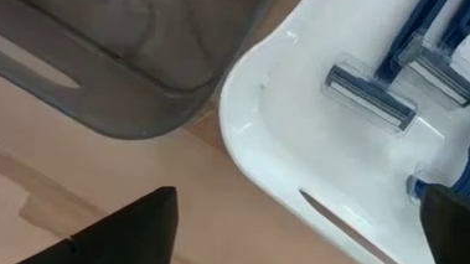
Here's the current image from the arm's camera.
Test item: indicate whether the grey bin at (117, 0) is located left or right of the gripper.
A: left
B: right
A
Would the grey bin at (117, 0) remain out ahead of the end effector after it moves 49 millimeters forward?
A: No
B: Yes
B
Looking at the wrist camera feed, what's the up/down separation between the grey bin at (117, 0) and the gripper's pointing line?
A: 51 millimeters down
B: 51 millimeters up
B
